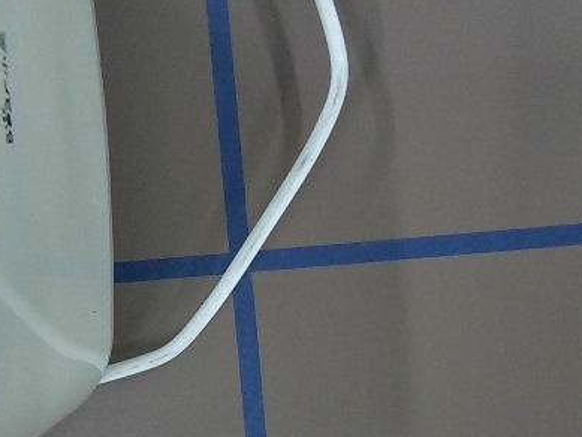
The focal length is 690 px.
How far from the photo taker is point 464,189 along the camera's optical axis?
1.069 ft

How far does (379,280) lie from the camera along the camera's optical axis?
32.6 centimetres

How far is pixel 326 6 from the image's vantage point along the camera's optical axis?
31.1 cm

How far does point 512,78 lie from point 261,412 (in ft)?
0.645

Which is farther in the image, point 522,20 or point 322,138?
point 522,20

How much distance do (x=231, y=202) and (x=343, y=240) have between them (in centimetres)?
5.6

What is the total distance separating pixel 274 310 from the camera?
0.327m

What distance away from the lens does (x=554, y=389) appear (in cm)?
32.2

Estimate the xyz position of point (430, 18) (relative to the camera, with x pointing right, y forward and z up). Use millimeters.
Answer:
(65, 329, 92)

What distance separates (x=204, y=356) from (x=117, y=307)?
47 mm

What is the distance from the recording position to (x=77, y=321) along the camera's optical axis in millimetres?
258

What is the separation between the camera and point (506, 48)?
0.327 metres

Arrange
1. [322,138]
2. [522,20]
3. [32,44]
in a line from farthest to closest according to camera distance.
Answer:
[522,20], [322,138], [32,44]

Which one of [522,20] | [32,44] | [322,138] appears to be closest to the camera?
[32,44]

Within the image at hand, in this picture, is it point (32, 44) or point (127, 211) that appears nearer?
point (32, 44)

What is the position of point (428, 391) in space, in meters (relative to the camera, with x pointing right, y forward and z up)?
(0.066, 0.324, -0.082)

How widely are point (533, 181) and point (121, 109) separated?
195 millimetres

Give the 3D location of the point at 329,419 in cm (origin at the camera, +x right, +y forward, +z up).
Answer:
(1.8, 32.5, -9.6)

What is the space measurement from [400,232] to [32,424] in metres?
0.179

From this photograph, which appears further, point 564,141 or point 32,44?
point 564,141

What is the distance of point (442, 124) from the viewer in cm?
32.7

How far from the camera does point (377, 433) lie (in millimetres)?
324

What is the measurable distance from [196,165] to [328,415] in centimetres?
13.4
